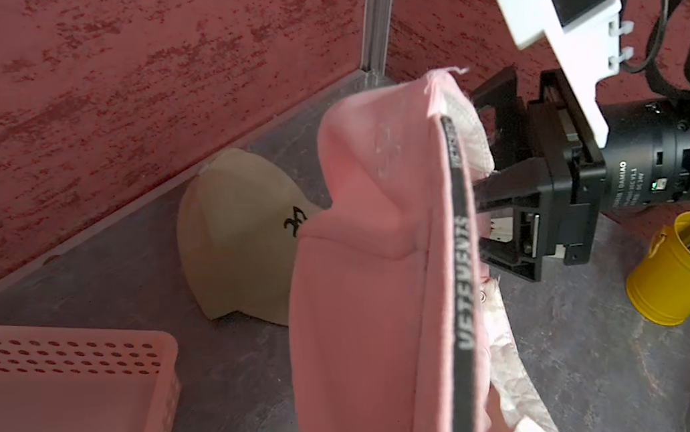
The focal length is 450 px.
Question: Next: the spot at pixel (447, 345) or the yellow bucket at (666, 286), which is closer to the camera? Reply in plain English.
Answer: The closer one is the spot at pixel (447, 345).

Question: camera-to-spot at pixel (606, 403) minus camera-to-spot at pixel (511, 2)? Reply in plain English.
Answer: 0.266 metres, approximately.

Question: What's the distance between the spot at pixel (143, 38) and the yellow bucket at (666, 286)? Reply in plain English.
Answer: Straight line: 0.678 metres.

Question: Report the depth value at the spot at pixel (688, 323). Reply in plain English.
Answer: Roughly 0.542 metres from the viewpoint.

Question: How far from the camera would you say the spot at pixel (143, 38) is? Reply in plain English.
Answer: Roughly 0.575 metres.

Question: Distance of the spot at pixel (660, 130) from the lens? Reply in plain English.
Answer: I'd say 0.223 metres.

